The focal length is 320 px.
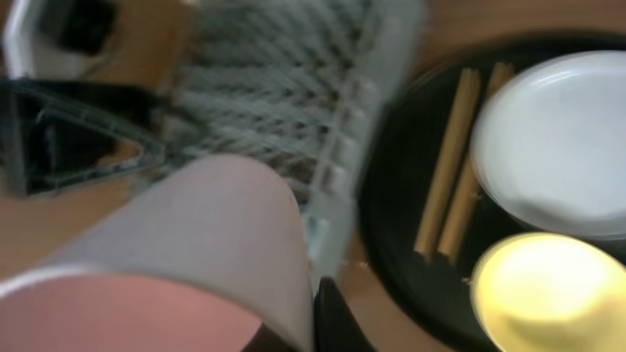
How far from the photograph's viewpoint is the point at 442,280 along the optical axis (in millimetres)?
368

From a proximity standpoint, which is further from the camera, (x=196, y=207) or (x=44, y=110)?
(x=44, y=110)

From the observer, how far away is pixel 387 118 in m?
0.448

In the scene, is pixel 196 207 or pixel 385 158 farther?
pixel 385 158

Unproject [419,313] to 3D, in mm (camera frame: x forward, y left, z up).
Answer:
(368, -127, -161)

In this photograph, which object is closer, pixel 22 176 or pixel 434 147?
pixel 22 176

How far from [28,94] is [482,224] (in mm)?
407

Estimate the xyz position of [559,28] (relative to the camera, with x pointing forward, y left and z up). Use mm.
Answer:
(363, -288, 169)

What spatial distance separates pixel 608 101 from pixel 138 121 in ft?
1.483

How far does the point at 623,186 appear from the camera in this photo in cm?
29.6

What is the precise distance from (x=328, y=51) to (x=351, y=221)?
11.62 inches

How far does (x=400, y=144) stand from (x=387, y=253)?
0.489 ft

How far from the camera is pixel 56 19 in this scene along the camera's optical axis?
0.682ft

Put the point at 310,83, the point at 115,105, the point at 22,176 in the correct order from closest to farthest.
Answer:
the point at 22,176
the point at 115,105
the point at 310,83

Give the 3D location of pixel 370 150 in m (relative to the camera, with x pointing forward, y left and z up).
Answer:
(0.441, -0.083, 0.035)

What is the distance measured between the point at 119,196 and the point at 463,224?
792 mm

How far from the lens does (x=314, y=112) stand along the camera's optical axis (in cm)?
53.2

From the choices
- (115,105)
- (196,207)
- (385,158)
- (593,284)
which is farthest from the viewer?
(385,158)

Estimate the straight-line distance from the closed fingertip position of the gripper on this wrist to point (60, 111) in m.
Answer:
0.181

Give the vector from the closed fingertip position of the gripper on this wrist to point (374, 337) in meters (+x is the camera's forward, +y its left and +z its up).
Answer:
(0.307, -0.081, -0.172)

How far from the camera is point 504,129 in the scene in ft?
1.192

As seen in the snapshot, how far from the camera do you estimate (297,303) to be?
0.072 meters

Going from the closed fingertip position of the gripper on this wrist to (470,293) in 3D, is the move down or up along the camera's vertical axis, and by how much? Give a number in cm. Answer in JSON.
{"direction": "down", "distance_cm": 9.6}

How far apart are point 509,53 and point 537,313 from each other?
292mm

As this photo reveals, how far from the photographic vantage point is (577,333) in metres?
0.288

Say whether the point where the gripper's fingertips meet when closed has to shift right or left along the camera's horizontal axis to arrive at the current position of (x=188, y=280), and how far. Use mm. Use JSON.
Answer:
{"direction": "left", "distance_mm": 23}

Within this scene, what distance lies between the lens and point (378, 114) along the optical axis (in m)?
0.437
